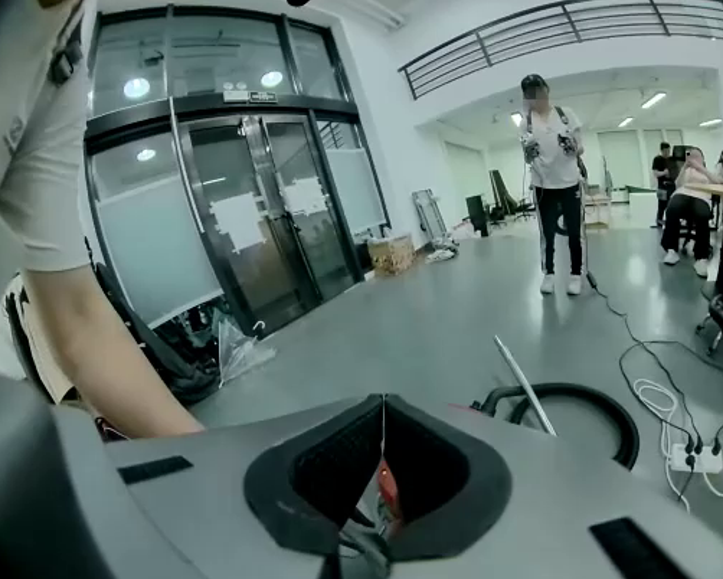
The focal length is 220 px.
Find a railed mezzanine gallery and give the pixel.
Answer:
[573,28]

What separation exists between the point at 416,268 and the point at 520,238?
195.0cm

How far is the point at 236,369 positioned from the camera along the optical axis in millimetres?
1733

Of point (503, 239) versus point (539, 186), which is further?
point (503, 239)

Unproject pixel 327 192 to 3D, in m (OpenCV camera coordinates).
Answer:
(-0.462, -1.282, 2.744)

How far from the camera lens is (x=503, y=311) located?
4.496 ft

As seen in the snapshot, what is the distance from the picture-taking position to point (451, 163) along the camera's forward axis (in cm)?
449.7

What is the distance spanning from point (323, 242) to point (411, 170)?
204.3 cm

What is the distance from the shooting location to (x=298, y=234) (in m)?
2.540

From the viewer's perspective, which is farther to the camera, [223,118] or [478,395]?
[223,118]

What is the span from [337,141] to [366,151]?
50.7 cm

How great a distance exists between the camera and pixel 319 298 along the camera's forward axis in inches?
110.10

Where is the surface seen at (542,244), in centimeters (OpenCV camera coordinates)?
(135.2, -34.7, 130.8)

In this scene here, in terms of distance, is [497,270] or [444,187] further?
[444,187]

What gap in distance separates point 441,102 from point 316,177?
2.678 m

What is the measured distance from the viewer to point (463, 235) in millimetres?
4195

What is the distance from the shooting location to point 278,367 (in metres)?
1.641

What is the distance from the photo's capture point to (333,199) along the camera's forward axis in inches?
110.09
